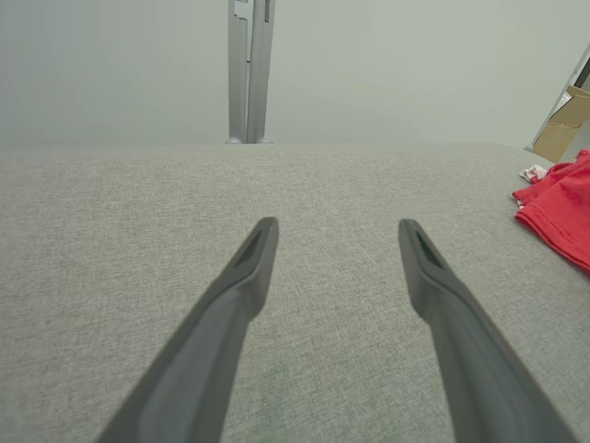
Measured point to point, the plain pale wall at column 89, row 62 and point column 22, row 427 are 21.9 inches apart.
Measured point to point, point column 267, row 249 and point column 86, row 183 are 9.0 inches apart.
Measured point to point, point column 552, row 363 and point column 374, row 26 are 25.4 inches apart.
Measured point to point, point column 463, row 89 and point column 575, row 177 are 22.5 inches apart.
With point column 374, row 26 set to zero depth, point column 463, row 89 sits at 6.1 inches.
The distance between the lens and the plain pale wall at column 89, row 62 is 19.8 inches.
